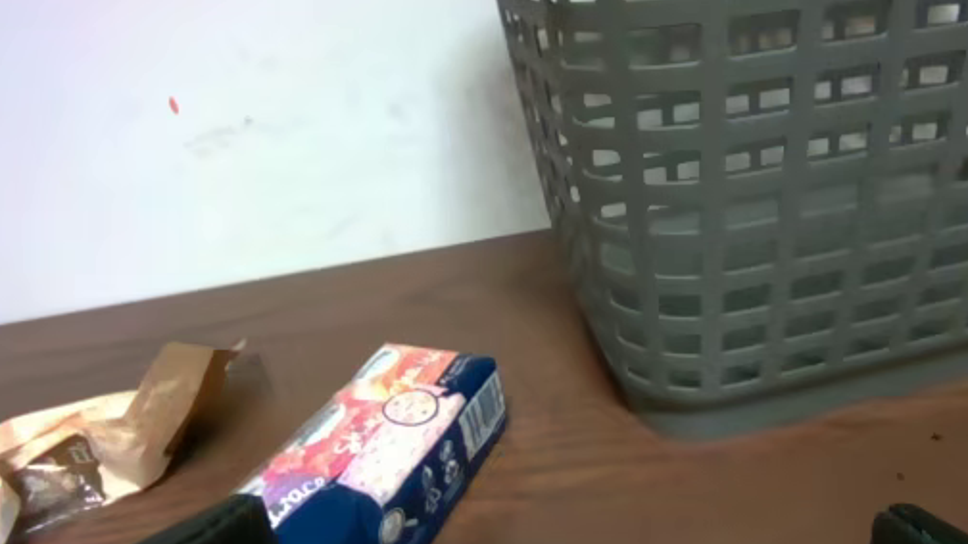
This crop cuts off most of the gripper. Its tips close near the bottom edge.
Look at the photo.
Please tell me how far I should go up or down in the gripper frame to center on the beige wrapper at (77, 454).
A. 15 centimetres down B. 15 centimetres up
A
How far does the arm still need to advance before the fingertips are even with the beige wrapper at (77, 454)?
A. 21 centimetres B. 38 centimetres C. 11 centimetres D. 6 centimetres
A
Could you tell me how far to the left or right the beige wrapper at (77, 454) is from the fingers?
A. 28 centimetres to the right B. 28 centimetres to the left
B
